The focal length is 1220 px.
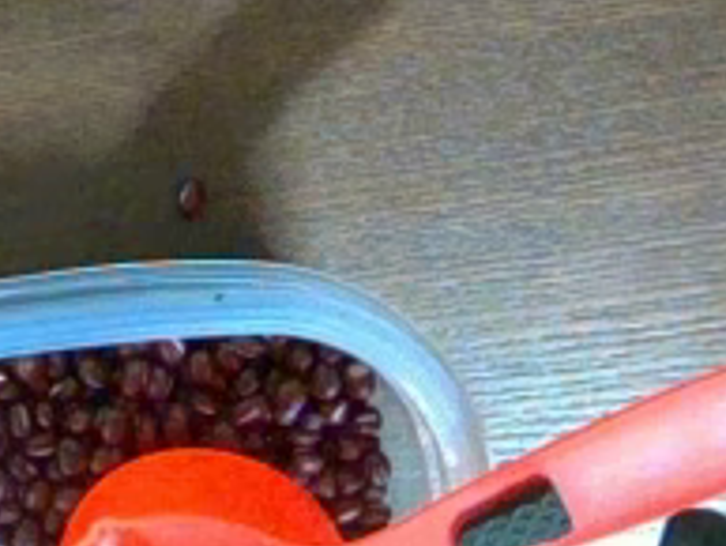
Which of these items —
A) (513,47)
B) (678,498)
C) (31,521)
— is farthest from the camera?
(513,47)

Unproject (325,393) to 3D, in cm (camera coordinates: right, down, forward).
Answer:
(-0.8, 2.3, 24.8)

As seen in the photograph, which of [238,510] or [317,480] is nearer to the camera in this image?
[238,510]

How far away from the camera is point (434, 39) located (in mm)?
280

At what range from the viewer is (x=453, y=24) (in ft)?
0.918

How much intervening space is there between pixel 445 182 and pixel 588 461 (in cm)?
8.8

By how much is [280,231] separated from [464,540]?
0.291 ft

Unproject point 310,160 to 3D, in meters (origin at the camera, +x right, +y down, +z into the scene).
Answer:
(-0.012, -0.026, 0.281)

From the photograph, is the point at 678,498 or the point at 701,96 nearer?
the point at 678,498

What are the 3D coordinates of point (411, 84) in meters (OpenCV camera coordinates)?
(0.010, -0.042, 0.281)

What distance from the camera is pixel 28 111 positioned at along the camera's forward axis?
266 mm

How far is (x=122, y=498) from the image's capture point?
0.228m

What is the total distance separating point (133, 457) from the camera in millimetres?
248

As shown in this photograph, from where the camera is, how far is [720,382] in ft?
0.703

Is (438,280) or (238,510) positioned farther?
(438,280)

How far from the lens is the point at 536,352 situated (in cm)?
30.3

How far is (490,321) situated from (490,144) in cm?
4.1

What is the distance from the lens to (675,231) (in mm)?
301

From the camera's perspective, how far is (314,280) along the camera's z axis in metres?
0.217

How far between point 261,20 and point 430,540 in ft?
0.380

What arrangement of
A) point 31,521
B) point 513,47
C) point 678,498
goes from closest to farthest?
1. point 678,498
2. point 31,521
3. point 513,47

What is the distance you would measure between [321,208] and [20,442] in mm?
88

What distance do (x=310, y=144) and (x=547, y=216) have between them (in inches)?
2.21
